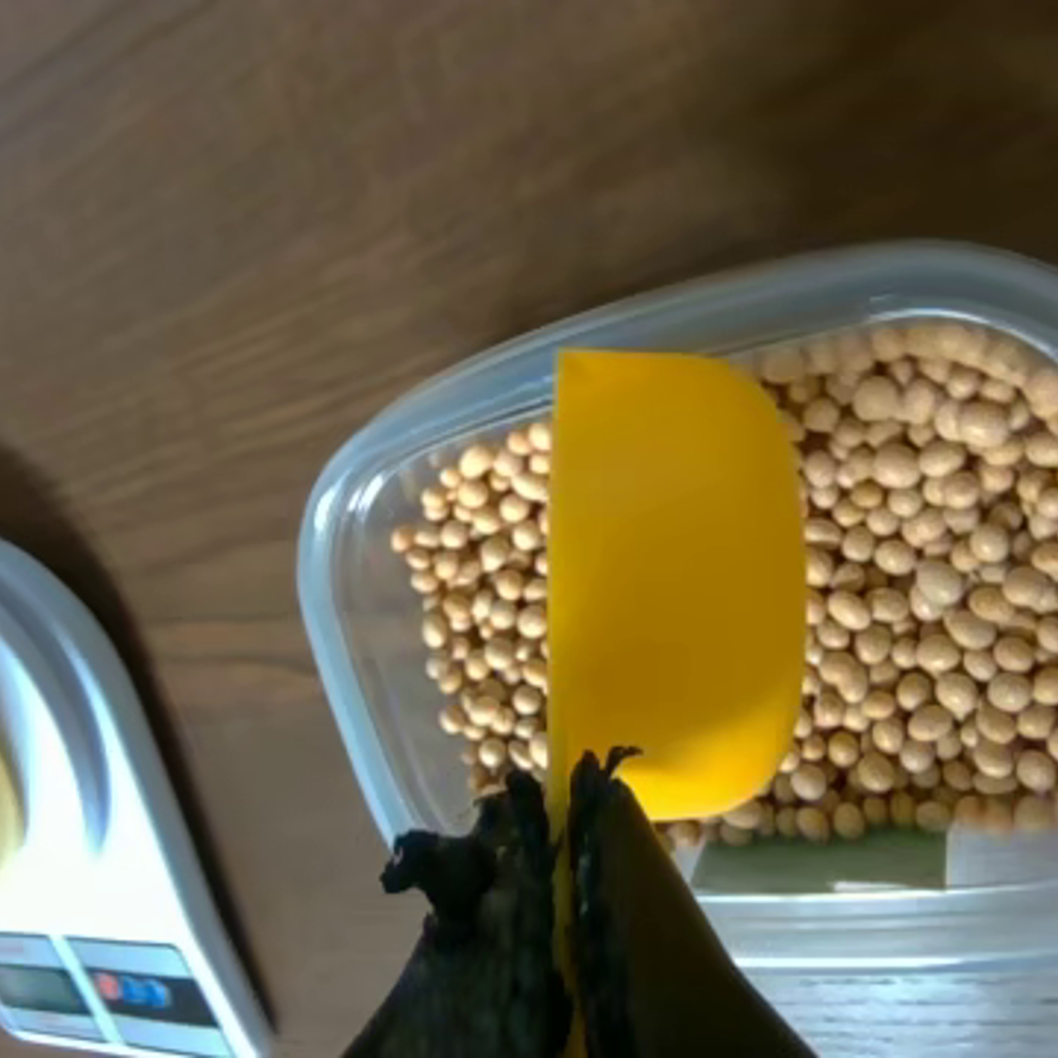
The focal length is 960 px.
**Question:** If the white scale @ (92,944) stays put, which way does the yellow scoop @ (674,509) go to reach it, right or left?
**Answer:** left

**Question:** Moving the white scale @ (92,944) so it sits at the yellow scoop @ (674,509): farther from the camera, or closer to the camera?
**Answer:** closer

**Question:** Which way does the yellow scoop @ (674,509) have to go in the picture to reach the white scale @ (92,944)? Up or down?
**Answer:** down

